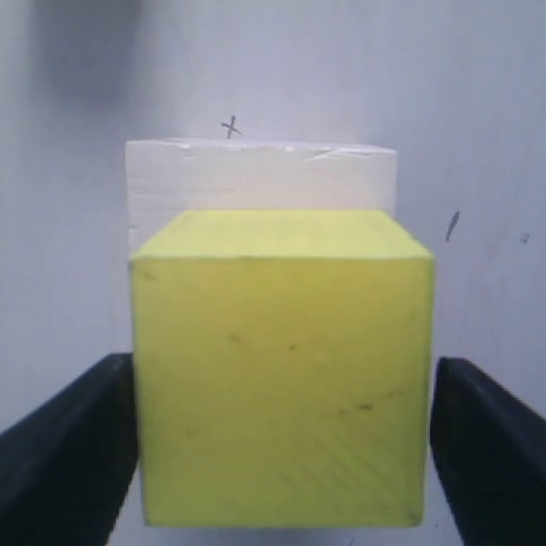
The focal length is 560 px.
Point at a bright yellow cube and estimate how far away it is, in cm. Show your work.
Position in the image: (282, 321)
Opposite edges: (137, 369), (428, 369)
Span in pixels = 428 - 137 = 291 px
Real span ≈ 5.7 cm
Distance from the camera = focal length * real span / span in pixels = 560 * 5.7 / 291 = 11.0 cm
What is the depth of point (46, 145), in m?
0.244
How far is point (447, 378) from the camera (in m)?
0.109
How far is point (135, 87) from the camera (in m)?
0.238
